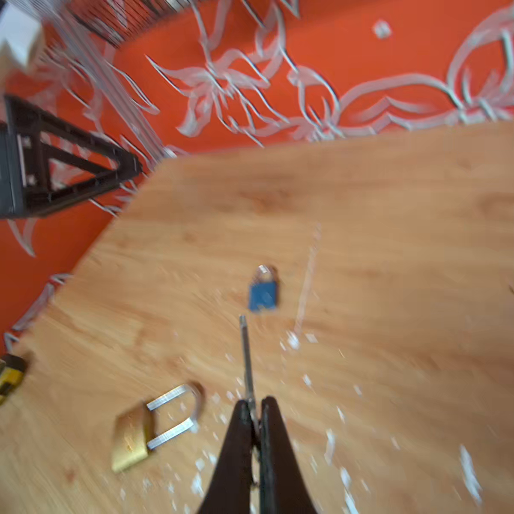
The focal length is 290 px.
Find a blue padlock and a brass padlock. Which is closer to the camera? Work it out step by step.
Blue padlock: at (264, 284), depth ≈ 38.0 cm
Brass padlock: at (135, 441), depth ≈ 32.3 cm
Depths: 32.3 < 38.0
Closer: brass padlock
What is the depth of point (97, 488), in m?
0.33
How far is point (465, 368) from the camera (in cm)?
24.9
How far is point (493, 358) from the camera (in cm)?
24.5
